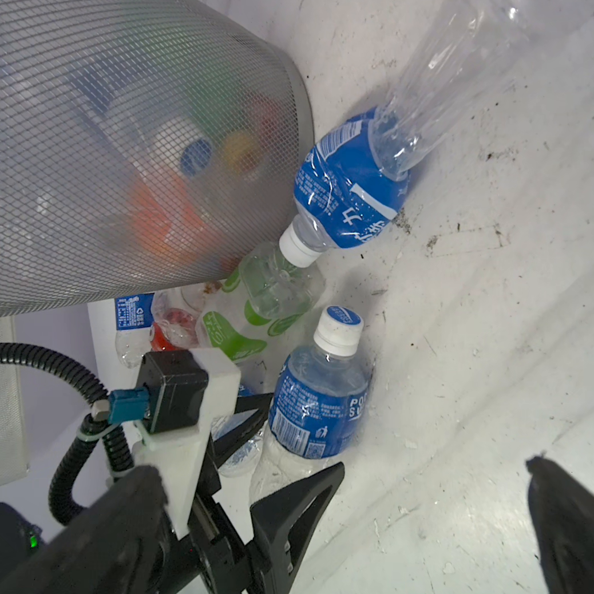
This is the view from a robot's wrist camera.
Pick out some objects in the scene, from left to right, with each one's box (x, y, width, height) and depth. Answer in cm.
plastic bottle: [114, 293, 41, 75]; 48.7 cm
plastic bottle: [196, 242, 129, 120]; 28.7 cm
plastic bottle: [250, 306, 119, 196]; 25.6 cm

